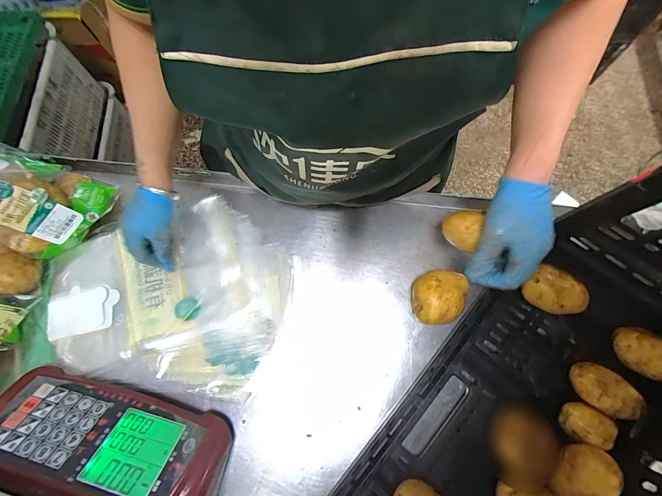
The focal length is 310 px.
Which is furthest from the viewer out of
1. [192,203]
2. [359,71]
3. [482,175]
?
[482,175]

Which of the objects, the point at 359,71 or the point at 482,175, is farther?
the point at 482,175

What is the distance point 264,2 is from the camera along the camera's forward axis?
0.618 ft

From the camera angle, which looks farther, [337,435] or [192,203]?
[192,203]

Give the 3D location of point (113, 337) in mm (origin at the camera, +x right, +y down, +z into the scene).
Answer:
(-327, 135, 461)

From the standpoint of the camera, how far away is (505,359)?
17.11 inches

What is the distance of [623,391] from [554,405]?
0.237 ft

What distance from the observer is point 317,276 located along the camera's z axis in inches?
19.20

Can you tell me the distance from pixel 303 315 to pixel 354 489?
0.23 metres

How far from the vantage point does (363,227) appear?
507 millimetres

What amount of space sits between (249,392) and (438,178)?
406 mm

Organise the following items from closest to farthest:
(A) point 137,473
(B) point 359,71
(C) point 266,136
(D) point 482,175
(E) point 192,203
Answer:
1. (B) point 359,71
2. (C) point 266,136
3. (A) point 137,473
4. (E) point 192,203
5. (D) point 482,175

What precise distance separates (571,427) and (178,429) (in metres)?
0.48

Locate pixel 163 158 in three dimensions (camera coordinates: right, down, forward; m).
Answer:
(-0.229, -0.122, 0.417)

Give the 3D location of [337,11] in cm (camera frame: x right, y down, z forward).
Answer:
(0.4, -14.1, 18.2)

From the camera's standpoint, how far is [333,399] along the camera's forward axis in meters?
0.44

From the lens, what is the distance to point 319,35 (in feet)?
0.63

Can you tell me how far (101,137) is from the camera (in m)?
1.15

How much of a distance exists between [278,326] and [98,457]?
0.26 meters

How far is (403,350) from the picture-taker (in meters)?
0.45

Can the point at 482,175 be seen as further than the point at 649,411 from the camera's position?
Yes

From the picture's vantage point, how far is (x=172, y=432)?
15.86 inches

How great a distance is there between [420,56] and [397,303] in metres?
0.34
